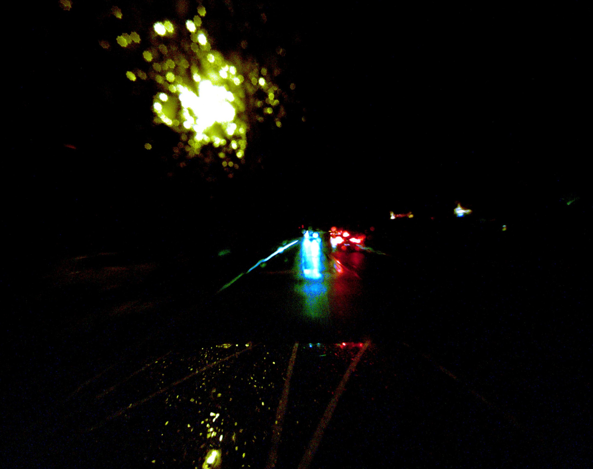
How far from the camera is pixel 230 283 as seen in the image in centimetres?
683

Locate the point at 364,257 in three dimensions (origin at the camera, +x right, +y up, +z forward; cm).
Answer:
(404, -129, 1266)

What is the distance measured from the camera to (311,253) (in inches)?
610

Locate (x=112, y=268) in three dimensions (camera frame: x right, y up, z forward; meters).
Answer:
(-5.40, -0.91, 6.07)

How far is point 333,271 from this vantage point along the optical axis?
8.75m

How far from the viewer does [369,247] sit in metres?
18.6

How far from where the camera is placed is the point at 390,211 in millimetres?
44283

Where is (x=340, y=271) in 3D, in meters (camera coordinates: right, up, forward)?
(1.75, -1.45, 8.59)

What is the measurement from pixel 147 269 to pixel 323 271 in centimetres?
649

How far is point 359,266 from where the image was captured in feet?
31.9

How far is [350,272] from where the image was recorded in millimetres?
8524

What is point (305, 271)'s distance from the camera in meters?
9.25

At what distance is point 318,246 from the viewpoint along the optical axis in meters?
22.7

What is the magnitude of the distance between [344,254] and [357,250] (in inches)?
93.8
